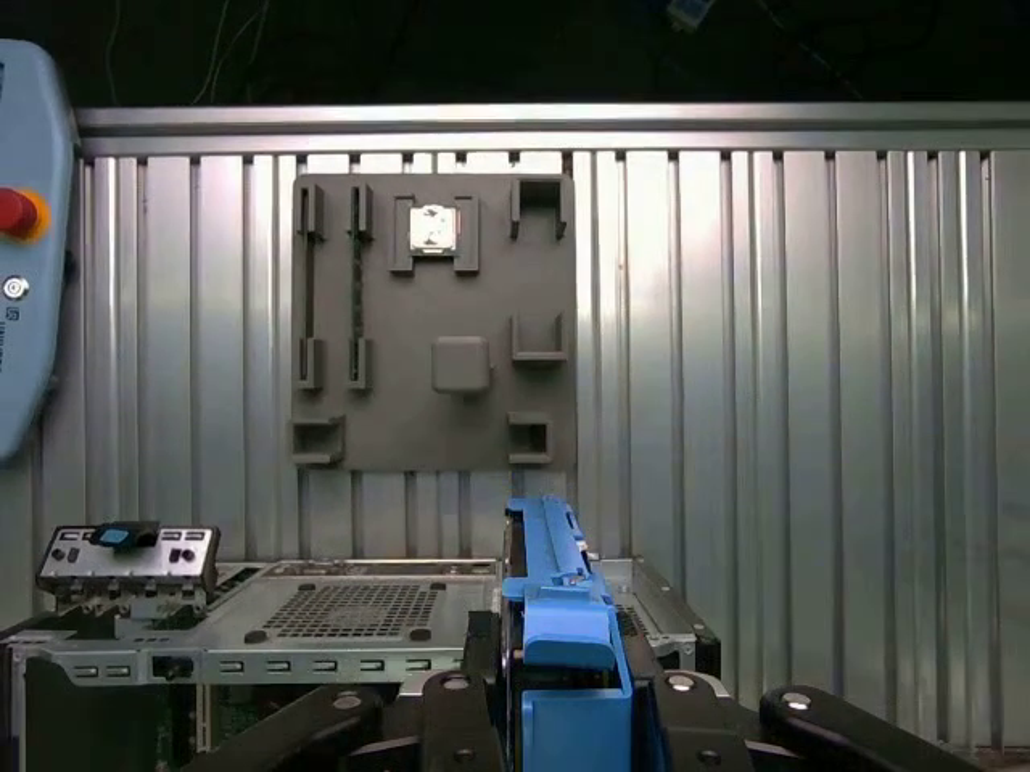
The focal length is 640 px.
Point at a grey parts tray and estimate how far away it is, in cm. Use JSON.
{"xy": [435, 280], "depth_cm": 46.5}
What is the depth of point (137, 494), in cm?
47.1
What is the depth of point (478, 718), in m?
0.097
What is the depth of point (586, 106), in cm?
47.8
